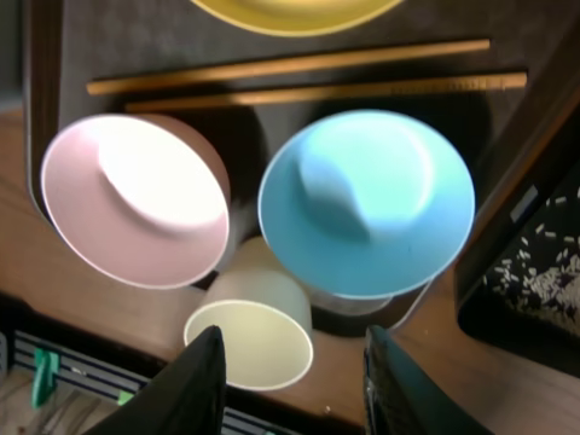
<question>What depth does the camera see the blue bowl located at 366,198 at, in centimetres? Leave out the unit.</question>
<answer>26.6</answer>
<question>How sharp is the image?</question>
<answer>Somewhat soft and blurry</answer>
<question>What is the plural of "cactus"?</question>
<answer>Cacti or cactuses</answer>
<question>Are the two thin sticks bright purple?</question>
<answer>No, the two thin sticks are a brownish wood colour.</answer>
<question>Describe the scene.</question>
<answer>Several pieces of tableware sit on a dark surface, seen from above, including pink, blue and yellow bowl-like pieces and a cream cup. Two thin wooden sticks lie among them. Two black gripper fingers reach in from the bottom edge.</answer>
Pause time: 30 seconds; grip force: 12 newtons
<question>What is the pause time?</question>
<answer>30 seconds</answer>
